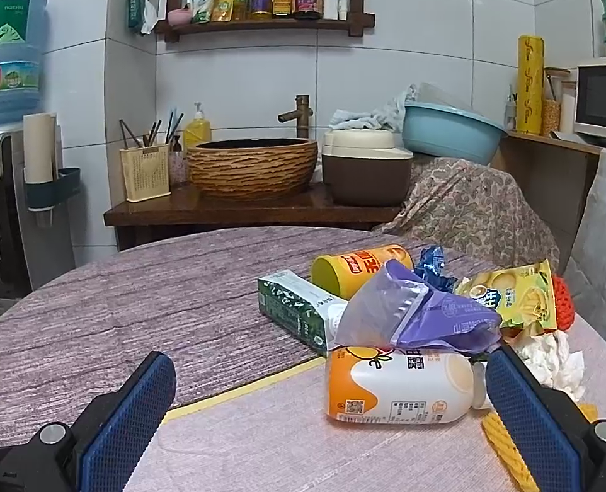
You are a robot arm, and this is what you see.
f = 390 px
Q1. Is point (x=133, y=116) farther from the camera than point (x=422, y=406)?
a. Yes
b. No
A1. a.

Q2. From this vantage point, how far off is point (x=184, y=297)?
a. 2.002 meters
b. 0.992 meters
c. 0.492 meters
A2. c.

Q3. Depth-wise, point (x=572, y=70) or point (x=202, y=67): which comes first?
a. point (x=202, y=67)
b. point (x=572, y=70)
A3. b.

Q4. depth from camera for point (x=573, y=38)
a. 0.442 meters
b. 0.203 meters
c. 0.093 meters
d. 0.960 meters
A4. d.

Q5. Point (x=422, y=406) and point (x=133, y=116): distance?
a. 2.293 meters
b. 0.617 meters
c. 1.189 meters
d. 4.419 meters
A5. c.

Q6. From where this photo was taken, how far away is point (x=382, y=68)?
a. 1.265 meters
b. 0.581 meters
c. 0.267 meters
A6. a.

